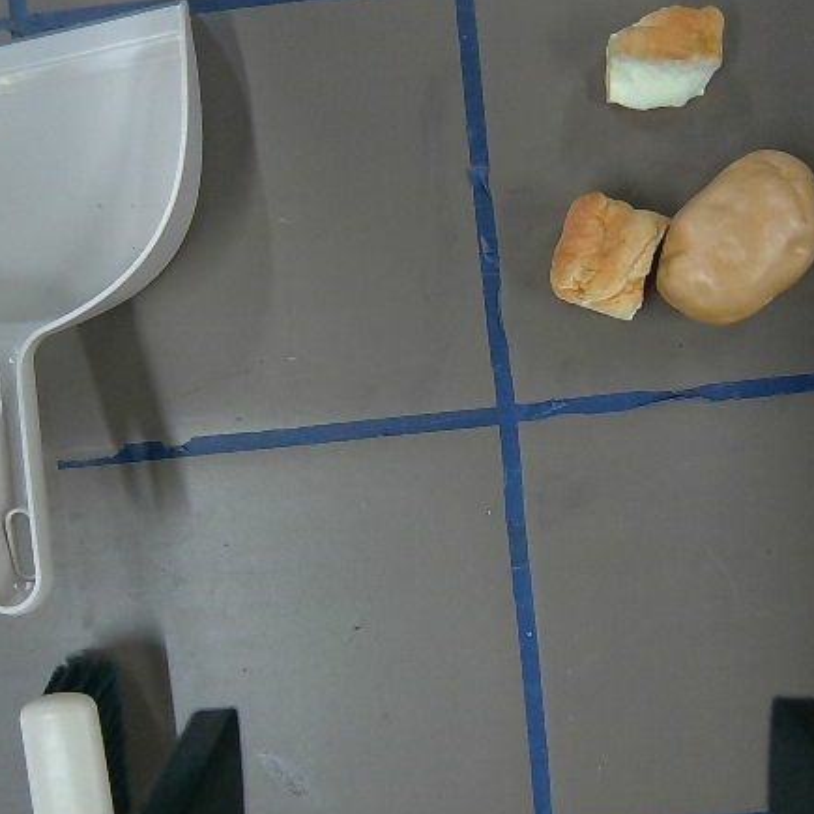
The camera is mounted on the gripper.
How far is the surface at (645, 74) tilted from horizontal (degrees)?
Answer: 55
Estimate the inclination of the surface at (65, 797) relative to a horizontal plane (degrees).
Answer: 4
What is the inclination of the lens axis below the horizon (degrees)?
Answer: 86
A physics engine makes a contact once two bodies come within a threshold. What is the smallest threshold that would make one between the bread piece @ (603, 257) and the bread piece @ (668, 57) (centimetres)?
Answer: 5.4
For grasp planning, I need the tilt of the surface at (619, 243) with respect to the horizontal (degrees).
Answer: 1
